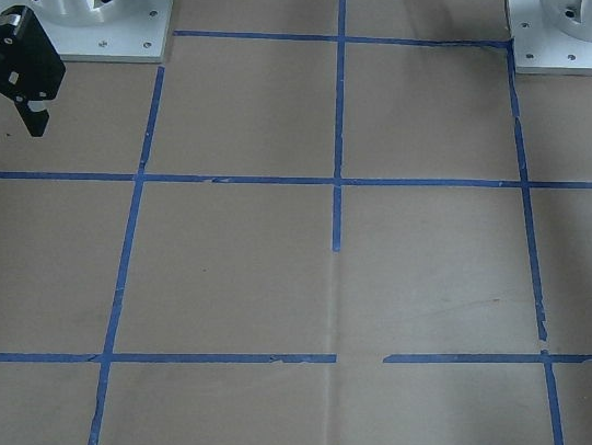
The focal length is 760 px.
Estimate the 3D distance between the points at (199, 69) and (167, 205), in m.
0.220
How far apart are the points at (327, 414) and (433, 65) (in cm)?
52.3
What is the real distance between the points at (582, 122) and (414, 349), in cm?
40.7
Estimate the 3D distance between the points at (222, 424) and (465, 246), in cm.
35.3
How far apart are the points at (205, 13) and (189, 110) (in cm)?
17.6
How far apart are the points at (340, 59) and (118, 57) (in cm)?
30.4
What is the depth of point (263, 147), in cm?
99.1
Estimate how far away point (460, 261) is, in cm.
92.2
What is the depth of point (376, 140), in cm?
100.0
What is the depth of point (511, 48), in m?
1.087
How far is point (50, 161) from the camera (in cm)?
96.6
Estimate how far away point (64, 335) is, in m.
0.849
